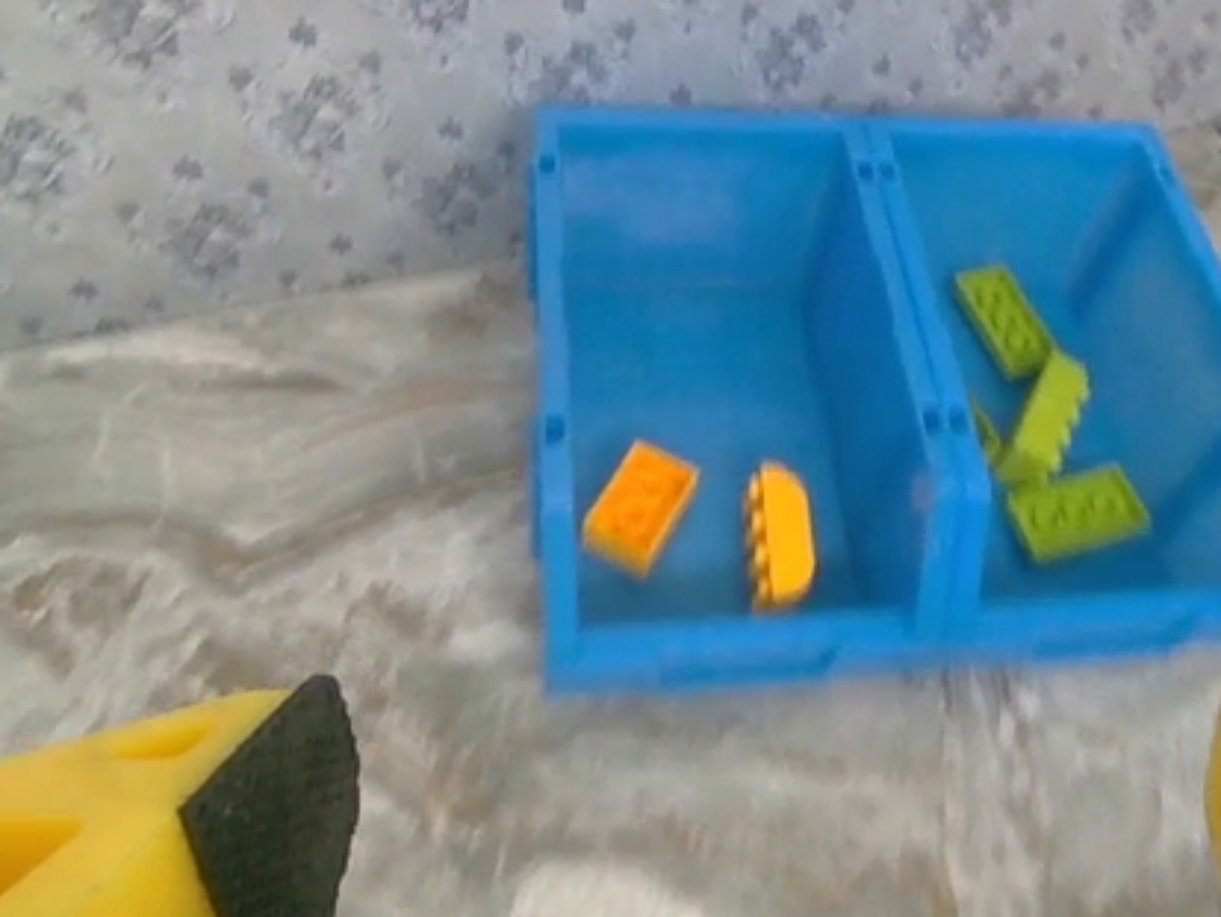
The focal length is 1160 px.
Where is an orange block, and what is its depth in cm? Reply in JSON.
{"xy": [644, 496], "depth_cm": 50.3}
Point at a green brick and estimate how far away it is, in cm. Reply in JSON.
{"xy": [1066, 517], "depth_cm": 53.9}
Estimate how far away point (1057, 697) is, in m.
0.500
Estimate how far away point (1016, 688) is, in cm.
50.0
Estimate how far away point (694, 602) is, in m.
0.498
